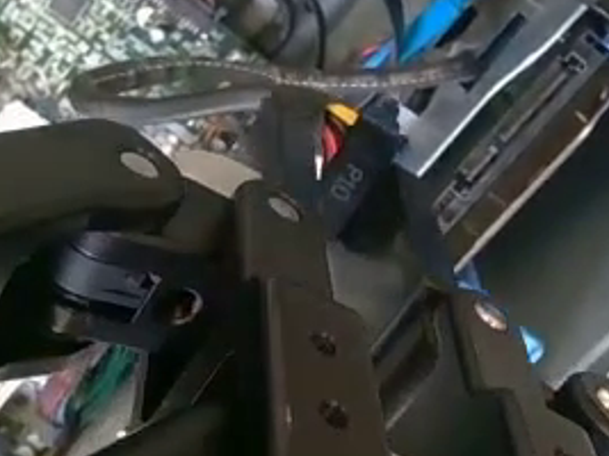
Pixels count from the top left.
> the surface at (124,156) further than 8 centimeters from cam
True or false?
True.
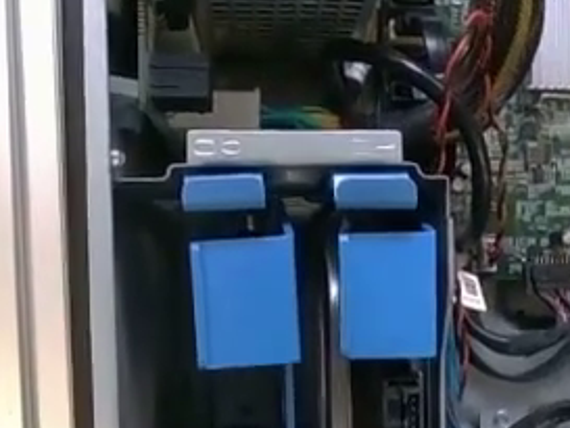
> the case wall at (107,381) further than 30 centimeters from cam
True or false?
False.
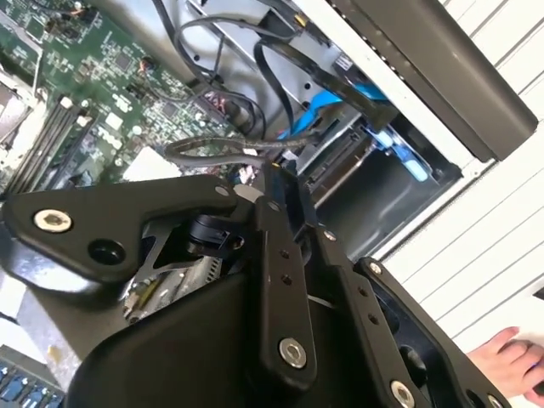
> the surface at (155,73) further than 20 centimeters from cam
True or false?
True.
